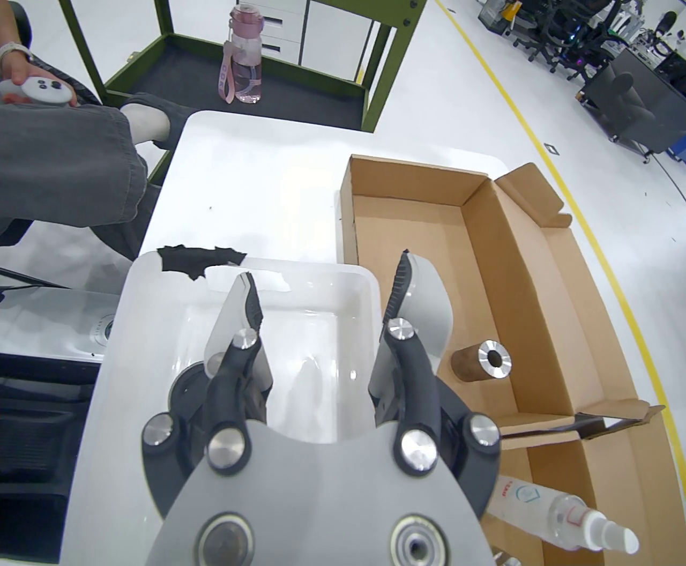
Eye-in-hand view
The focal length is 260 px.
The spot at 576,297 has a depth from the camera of 41.3 centimeters.
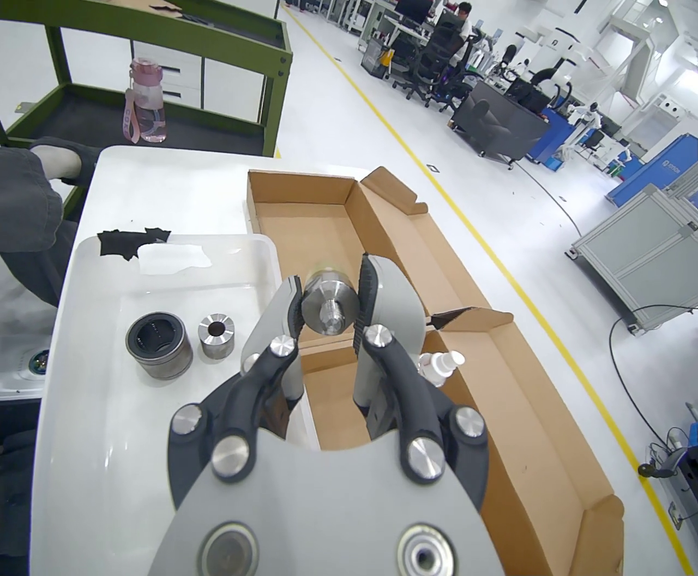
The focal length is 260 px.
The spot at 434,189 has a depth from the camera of 221.3 centimeters.
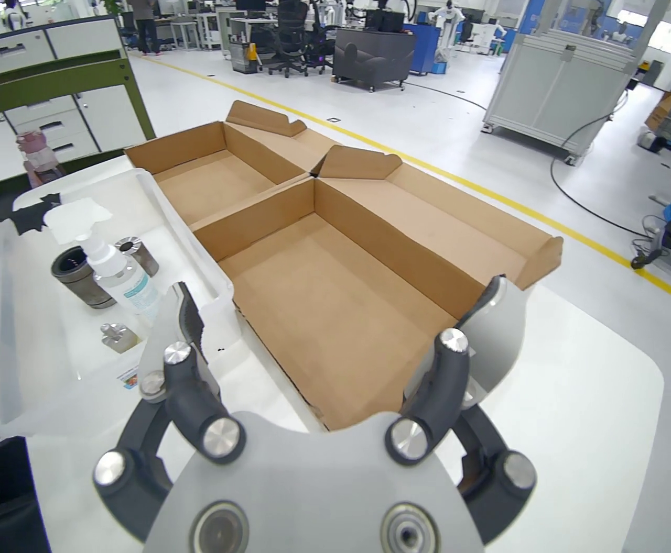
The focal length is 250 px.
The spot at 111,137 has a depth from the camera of 158.5 centimeters.
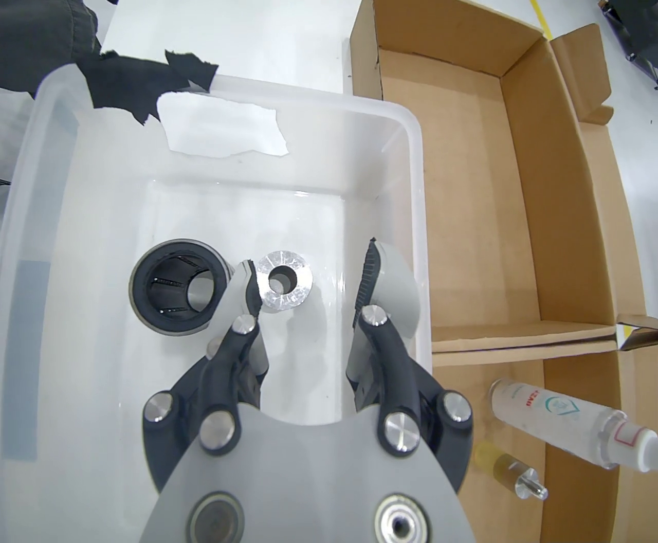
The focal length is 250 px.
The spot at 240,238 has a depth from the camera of 20.7 centimeters.
